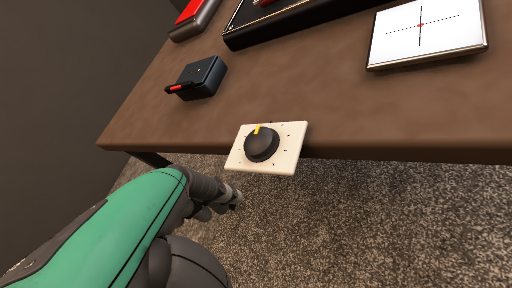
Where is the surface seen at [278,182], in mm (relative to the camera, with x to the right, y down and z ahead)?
(119, 204, 1264)

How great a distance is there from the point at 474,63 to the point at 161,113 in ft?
2.153

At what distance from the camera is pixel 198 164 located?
1716 millimetres

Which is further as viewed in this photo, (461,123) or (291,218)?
(291,218)

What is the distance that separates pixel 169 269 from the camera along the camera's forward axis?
3.36 inches

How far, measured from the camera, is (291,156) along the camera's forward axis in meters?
0.332

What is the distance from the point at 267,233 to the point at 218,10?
98.1 centimetres

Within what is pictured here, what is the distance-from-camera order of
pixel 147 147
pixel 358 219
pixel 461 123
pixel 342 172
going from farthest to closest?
pixel 342 172 > pixel 358 219 > pixel 147 147 > pixel 461 123

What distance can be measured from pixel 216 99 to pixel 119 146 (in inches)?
15.53

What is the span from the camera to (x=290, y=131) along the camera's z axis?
14.10 inches

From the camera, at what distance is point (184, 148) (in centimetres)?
54.7

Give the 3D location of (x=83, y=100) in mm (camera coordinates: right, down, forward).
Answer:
(-1480, -373, 2049)

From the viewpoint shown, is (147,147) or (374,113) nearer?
(374,113)

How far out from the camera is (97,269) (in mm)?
67

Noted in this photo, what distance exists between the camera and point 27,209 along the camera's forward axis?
69.64 inches

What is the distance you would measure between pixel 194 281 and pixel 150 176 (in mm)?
54

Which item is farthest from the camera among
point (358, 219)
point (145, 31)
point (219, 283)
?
point (145, 31)

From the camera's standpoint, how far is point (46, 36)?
1.856m

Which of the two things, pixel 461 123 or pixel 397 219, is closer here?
pixel 461 123

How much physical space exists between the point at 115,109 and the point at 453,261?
255.3cm

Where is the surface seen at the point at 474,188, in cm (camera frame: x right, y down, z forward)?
(74.9, 15.3, 81.9)

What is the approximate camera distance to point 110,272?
69 millimetres

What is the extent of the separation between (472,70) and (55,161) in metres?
2.466
